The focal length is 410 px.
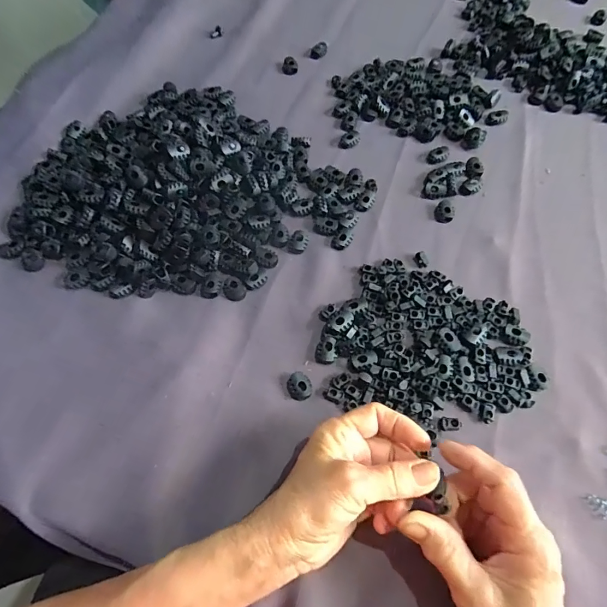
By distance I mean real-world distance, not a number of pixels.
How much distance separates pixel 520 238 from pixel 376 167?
0.528ft

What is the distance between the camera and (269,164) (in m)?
0.408

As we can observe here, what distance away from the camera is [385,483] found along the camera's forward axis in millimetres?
235

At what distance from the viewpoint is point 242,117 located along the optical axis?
461 millimetres

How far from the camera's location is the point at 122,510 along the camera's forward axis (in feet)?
0.945

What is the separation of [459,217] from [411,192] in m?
0.054

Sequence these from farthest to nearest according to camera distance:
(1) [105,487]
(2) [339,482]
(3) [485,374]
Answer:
(3) [485,374], (1) [105,487], (2) [339,482]

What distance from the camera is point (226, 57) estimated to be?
0.521 m

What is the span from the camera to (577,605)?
26.6 cm

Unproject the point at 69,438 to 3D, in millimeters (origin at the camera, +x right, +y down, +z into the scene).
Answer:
(-178, 102, 309)

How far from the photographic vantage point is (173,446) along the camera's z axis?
0.982ft

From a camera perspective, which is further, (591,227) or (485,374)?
(591,227)

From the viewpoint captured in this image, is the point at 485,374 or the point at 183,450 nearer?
the point at 183,450

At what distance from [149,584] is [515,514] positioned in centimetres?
20.5

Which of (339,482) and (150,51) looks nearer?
(339,482)

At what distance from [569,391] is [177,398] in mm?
314

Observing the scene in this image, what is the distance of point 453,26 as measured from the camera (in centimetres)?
54.5

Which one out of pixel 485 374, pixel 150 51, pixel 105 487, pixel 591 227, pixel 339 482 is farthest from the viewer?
pixel 150 51

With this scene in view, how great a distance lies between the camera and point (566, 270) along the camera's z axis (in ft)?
1.253

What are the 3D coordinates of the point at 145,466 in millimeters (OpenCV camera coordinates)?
(-114, 118, 295)

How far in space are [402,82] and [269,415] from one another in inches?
16.18

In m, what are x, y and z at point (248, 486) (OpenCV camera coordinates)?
(-0.040, 0.133, 0.296)

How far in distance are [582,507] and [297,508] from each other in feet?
0.716
